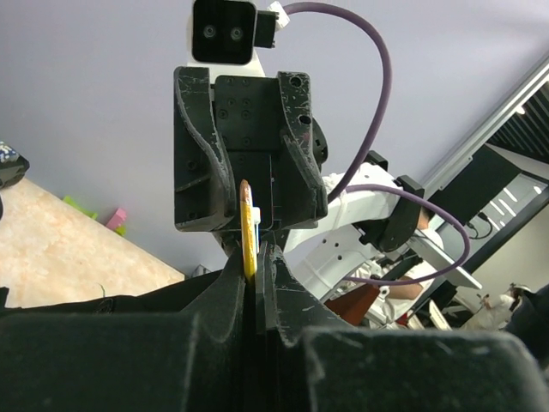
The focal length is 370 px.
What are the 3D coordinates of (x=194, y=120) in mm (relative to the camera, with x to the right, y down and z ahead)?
(-45, -48, 205)

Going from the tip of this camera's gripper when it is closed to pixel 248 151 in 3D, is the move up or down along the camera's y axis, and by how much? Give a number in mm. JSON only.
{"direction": "up", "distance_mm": 54}

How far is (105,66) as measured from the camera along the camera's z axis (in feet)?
2.185

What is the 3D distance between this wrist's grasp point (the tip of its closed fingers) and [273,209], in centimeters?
7.8

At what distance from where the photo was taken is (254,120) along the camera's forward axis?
240 mm

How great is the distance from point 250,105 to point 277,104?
1.7cm

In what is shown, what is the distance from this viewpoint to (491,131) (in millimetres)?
859

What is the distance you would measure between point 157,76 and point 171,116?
77 mm

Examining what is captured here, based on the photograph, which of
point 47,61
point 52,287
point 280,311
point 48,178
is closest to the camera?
point 280,311

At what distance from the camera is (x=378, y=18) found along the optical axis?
0.724 meters

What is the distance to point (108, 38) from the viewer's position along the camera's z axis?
0.650 m

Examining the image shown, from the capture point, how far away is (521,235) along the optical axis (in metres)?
4.653

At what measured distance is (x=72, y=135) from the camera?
0.700 metres

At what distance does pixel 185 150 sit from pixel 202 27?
0.294 feet

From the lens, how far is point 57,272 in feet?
1.801

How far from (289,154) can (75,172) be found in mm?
671

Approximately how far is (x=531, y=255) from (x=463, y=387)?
17.917 feet

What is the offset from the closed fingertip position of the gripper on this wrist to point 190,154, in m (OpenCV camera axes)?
(-0.044, -0.051, 0.073)

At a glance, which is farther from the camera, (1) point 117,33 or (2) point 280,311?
(1) point 117,33

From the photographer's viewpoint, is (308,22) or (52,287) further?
(308,22)

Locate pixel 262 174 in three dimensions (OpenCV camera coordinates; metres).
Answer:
(-0.008, -0.020, 0.236)

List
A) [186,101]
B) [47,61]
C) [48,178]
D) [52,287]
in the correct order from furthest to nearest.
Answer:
[48,178], [47,61], [52,287], [186,101]

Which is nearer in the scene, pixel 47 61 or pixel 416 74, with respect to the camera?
pixel 47 61

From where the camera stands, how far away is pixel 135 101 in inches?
27.56

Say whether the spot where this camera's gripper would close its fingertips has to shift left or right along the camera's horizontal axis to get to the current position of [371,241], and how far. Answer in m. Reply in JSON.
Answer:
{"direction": "right", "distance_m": 0.143}

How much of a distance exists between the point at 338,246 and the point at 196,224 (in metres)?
0.377

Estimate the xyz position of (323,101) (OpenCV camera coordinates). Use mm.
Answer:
(99, -211, 757)
